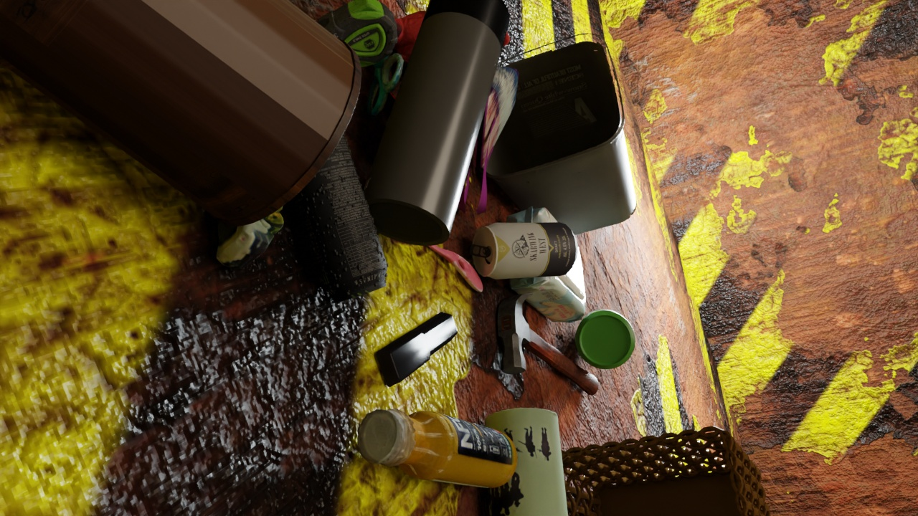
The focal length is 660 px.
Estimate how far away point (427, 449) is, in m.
0.52
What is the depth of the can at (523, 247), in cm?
76.7
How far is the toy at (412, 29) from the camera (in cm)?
73.5
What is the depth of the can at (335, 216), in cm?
49.6
